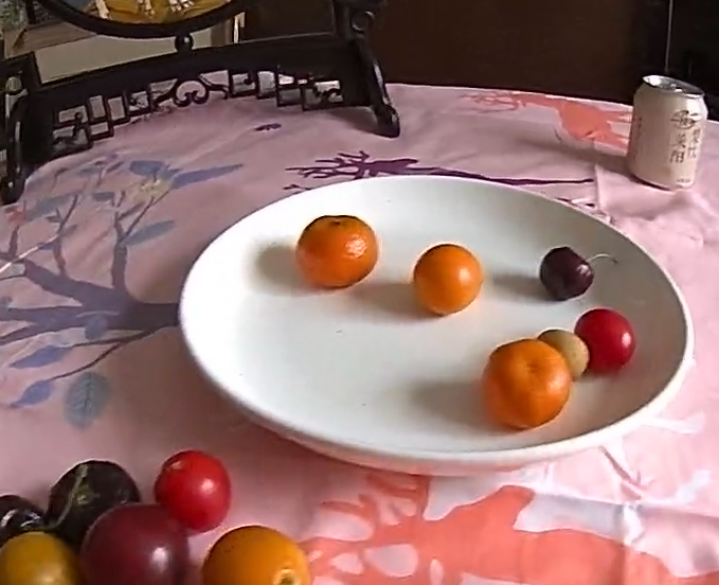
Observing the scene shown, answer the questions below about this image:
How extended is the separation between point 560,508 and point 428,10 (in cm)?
117.4

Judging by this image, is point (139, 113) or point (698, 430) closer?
point (698, 430)

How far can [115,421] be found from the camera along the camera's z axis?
0.294 m

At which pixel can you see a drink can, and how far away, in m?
(665,133), 0.496 m

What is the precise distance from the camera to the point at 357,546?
0.760 feet

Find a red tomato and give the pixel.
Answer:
[193,489]

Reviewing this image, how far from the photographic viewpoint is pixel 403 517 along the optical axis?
0.244 metres

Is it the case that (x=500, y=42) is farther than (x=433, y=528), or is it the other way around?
(x=500, y=42)

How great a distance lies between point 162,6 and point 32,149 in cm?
19.8

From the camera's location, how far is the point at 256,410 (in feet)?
0.803

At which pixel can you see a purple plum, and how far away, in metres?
(138, 557), 0.194 metres

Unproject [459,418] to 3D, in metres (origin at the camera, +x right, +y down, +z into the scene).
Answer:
(0.044, 0.054, 0.279)

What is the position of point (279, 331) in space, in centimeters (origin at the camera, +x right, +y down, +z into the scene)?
(-4.2, 2.0, 33.9)

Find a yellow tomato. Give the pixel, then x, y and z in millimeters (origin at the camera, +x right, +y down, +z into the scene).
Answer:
(35, 580), at (-113, 94, 189)

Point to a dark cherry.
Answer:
(565, 270)

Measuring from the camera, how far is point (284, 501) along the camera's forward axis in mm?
250

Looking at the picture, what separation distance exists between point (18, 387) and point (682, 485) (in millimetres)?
335

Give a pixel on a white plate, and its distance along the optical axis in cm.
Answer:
(299,385), 30.2 cm

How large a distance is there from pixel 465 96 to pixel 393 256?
1.347ft

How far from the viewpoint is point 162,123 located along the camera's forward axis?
0.692m

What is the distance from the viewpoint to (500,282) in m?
0.374

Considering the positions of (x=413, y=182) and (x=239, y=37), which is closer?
(x=413, y=182)

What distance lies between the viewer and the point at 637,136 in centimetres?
51.9
